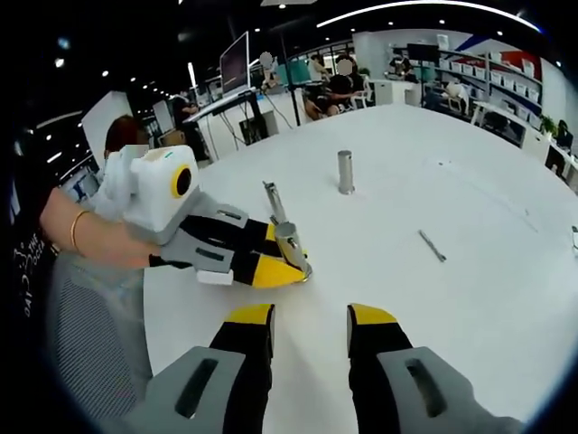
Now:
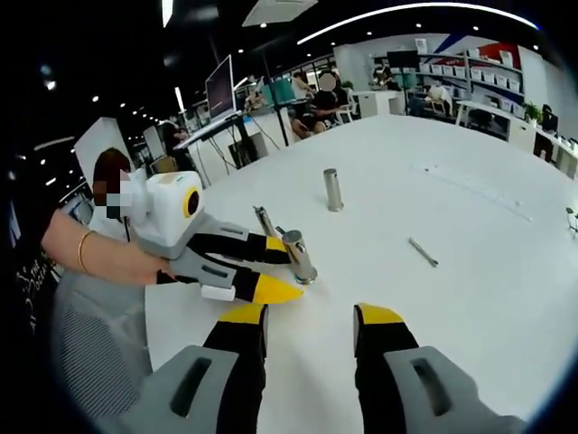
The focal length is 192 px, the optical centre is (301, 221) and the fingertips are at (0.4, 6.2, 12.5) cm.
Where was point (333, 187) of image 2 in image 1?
[347, 170]
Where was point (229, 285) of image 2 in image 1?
[227, 269]
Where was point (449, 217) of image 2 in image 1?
[459, 214]
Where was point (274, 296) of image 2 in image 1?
[274, 277]
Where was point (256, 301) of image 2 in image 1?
[256, 285]
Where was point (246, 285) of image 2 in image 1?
[244, 268]
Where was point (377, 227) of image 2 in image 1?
[388, 215]
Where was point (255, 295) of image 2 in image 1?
[254, 278]
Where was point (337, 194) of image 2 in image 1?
[349, 177]
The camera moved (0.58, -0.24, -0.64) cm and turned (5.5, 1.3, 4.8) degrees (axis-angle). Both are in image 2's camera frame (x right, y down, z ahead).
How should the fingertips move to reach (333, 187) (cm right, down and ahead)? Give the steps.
Same point in image 1: (347, 170)
Lens distortion: small
With the camera's turn undone = (347, 170) rotated by (-5.5, -1.3, -4.8) degrees = (338, 186)
Disparity in x = 338 − 333 = 5 px, too small to triangulate
Depth by eye ≈ 27.5 cm
Right of the camera = (x − centre x) × depth / focal length = (333 − 301) × 27.5 / 192 = 4.6 cm
Down from the camera = (y − centre y) × depth / focal length = (187 − 221) × 27.5 / 192 = -4.9 cm
Offset = (right, down, depth) − fingertips = (4.6, -4.9, 27.5) − (0.4, 6.2, 12.5) = (4.2, -11.1, 15.0) cm
Is that point where the fingertips would close? no
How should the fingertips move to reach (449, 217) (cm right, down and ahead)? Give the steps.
Same point in image 1: (459, 214)
Lens distortion: too large to triangulate
Depth by eye ≈ 22.3 cm
Right of the camera ≈ 21.9 cm
Down from the camera ≈ -0.5 cm
Offset = (right, down, depth) − fingertips = (21.9, -0.5, 22.3) − (0.4, 6.2, 12.5) = (21.5, -6.7, 9.8) cm
Is that point where the fingertips would close? no
